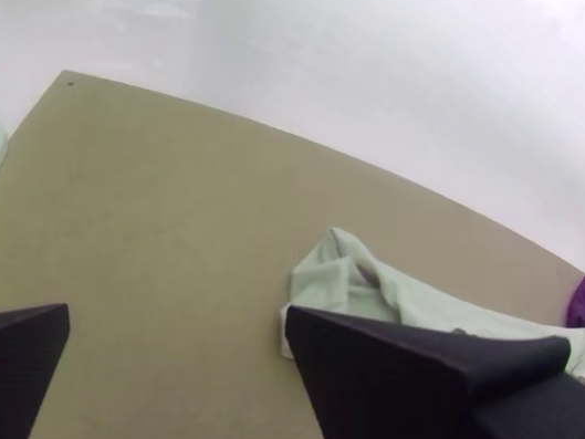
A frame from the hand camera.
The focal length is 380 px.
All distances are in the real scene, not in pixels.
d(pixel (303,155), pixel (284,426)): 307 mm.
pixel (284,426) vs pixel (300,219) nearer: Pixel (284,426).
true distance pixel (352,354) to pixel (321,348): 15 mm.
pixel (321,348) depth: 95 mm.
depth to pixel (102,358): 251 mm.
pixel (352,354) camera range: 83 mm.
